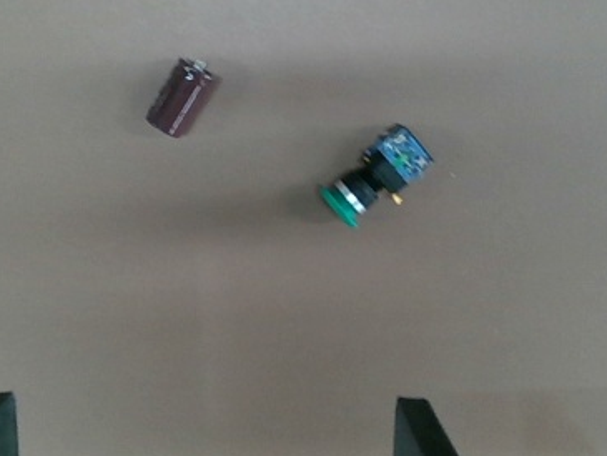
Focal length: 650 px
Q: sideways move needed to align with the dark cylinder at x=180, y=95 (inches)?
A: 1.5 inches to the left
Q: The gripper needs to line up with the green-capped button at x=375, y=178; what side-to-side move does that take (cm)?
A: 10.2 centimeters to the right
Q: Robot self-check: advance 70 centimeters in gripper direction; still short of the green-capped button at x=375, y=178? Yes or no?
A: no
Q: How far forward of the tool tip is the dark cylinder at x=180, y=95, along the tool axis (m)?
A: around 0.300 meters
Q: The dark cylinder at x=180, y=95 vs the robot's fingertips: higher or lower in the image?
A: higher
